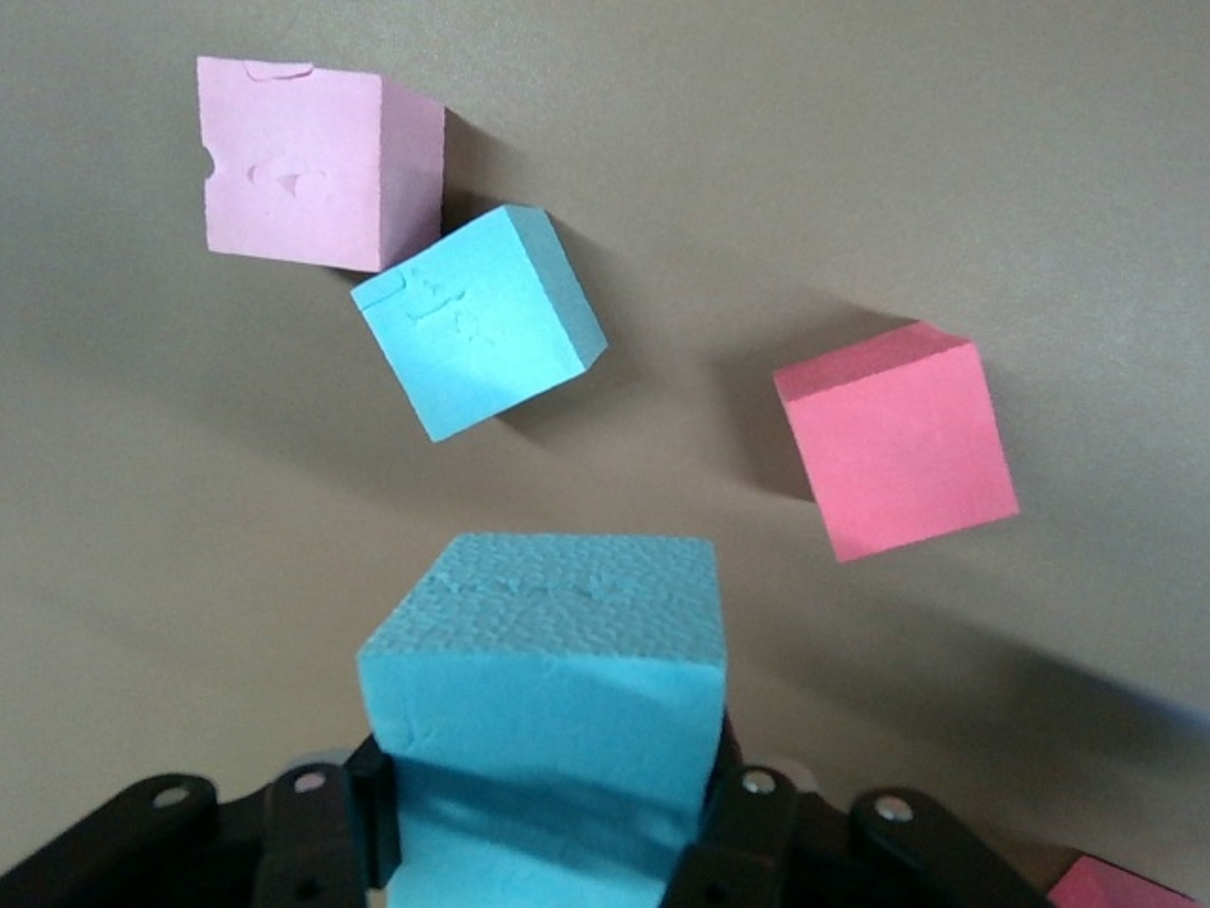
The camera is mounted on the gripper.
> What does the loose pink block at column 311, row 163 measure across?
Approximately 8cm.
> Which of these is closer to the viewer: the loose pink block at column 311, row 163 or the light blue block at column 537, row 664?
The light blue block.
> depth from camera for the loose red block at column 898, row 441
Estimated at 23cm.
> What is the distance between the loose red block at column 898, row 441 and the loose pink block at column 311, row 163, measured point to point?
Best guess: 21cm.
